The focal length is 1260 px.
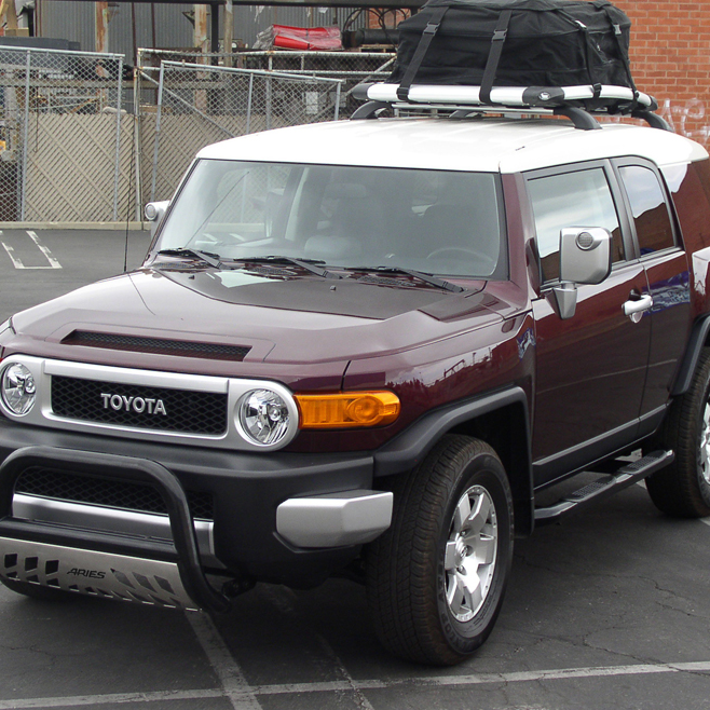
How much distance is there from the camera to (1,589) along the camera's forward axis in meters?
5.41

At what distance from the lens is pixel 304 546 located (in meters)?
4.05

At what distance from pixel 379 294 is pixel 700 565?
2.30 metres

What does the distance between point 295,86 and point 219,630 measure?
1728 centimetres

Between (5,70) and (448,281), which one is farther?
(5,70)

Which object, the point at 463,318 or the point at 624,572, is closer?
the point at 463,318

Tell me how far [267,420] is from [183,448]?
0.99ft

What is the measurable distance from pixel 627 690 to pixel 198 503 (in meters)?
1.71

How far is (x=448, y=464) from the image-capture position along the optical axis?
4.41 meters

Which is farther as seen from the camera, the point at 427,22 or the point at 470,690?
the point at 427,22

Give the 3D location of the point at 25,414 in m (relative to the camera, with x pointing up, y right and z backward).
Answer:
(-0.21, -1.15, -4.37)

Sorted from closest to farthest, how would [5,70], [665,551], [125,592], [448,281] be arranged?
[125,592], [448,281], [665,551], [5,70]

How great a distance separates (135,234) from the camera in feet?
64.6

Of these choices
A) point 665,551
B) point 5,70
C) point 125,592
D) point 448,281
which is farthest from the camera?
point 5,70

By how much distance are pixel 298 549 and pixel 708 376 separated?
3.19 meters

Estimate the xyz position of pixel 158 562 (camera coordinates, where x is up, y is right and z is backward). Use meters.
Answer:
(-0.66, -0.63, -4.02)

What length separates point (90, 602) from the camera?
5.29 metres

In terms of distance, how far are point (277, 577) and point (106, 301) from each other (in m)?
1.24

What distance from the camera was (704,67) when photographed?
2071cm

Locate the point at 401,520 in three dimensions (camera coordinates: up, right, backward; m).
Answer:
(-0.57, 0.16, -4.31)

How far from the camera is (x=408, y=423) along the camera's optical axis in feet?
13.9

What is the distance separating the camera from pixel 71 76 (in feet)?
68.0

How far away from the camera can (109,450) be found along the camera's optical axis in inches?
165
